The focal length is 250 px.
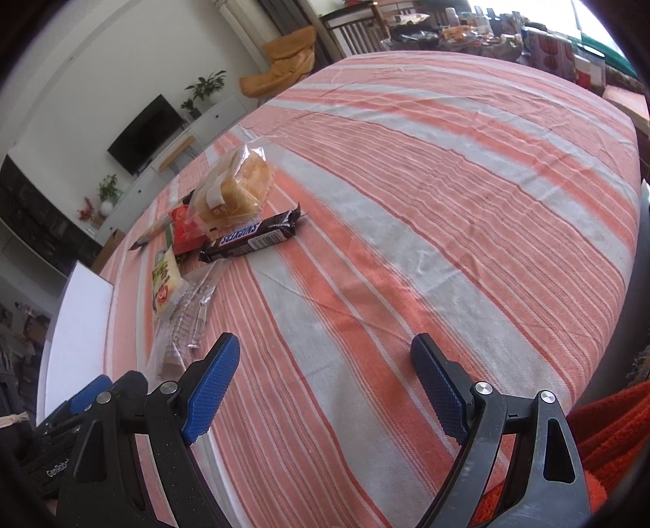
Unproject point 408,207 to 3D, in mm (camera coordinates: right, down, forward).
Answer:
(59, -42, 161)

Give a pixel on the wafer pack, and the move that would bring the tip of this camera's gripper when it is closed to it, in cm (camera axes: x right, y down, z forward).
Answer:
[183,329], offset (-10.7, 1.0, 3.8)

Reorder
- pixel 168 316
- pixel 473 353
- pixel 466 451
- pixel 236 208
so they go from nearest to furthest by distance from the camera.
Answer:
pixel 466 451, pixel 473 353, pixel 168 316, pixel 236 208

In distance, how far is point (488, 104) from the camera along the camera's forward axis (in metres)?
0.183

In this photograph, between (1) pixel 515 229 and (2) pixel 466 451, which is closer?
(2) pixel 466 451

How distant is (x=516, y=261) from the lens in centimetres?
10.9

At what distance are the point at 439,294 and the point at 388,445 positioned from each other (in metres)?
0.082

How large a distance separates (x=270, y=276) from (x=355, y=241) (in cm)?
6.8

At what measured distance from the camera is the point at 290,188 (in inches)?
9.37

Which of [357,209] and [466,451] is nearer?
[466,451]

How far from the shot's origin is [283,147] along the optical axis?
30.2 cm

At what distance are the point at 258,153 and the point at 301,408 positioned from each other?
0.231 metres

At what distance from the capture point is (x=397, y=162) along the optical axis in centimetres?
19.1

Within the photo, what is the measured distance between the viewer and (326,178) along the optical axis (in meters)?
0.220

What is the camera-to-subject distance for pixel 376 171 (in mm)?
197

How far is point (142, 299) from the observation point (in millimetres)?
278

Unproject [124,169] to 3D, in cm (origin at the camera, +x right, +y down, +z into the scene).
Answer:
(-221.0, -111.6, 200.0)

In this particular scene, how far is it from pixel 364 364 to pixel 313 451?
2.20 inches
